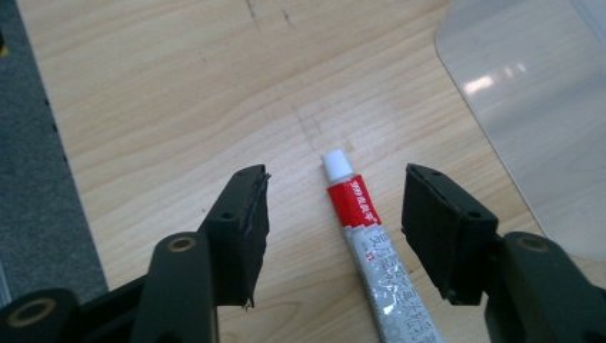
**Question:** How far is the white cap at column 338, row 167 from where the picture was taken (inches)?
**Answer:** 7 in

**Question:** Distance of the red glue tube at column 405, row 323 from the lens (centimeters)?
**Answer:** 16 cm

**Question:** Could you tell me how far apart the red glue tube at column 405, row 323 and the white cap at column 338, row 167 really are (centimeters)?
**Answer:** 9 cm

